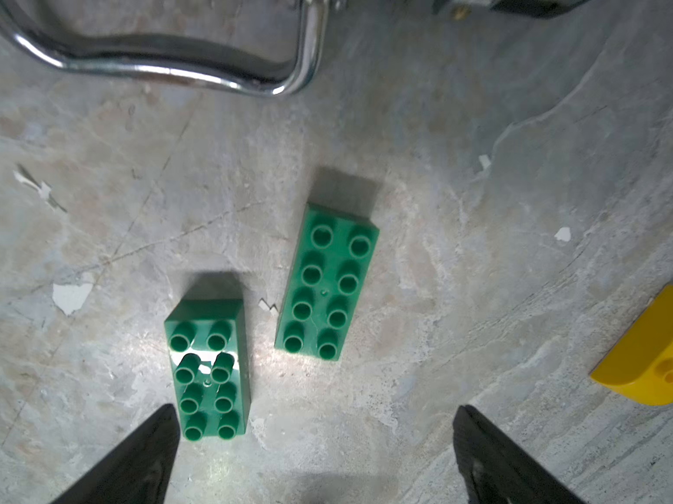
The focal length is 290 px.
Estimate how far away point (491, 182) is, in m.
0.140
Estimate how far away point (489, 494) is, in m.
0.082
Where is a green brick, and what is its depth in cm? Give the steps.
Location: (338, 237)
Opposite edges: (304, 353), (344, 213)
Span in the image = √((344 − 304)² + (353 − 213)²) = 146 px
Actual span ≈ 6.5 cm
Distance = focal length × actual span / span in the image = 290 × 6.5 / 146 = 12.9 cm
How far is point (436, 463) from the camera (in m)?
0.193
